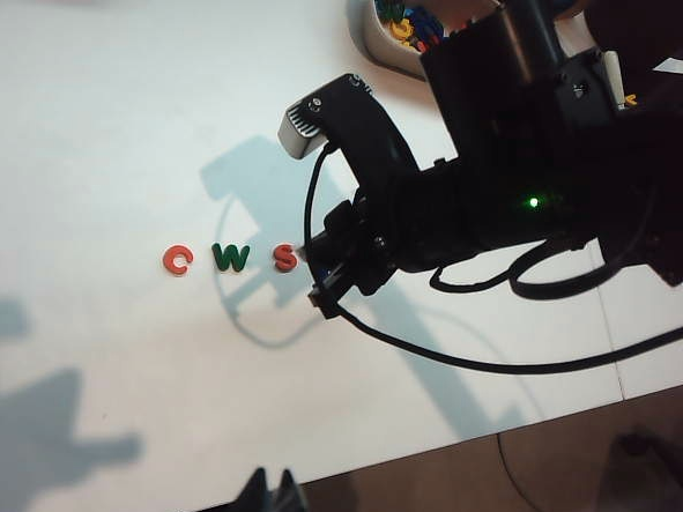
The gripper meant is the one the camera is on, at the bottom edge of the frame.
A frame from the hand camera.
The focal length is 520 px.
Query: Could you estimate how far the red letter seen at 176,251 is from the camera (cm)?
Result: 44.0
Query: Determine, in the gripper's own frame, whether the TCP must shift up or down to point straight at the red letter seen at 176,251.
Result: down
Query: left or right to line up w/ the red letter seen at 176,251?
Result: left
